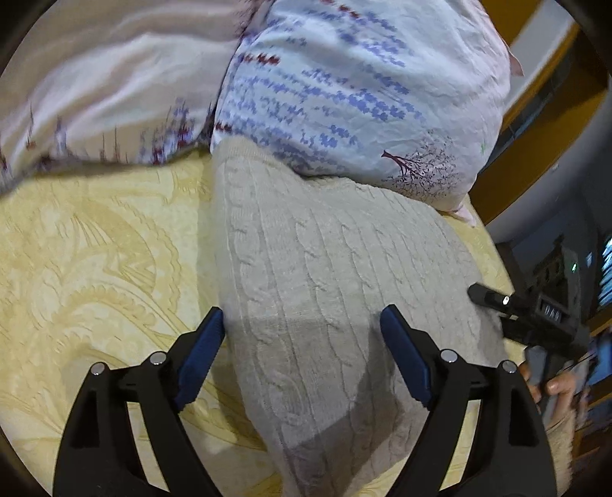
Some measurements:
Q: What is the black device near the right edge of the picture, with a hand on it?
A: Another hand-held gripper
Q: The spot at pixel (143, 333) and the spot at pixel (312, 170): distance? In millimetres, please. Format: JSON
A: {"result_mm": 184}
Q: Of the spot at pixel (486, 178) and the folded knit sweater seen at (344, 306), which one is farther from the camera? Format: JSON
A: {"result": "spot at pixel (486, 178)"}
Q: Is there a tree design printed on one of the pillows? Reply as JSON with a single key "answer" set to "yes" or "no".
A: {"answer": "yes"}
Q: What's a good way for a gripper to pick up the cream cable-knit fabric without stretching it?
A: Gently pinch a thick fold
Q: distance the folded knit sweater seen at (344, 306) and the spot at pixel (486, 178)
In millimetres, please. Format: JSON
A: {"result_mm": 1698}
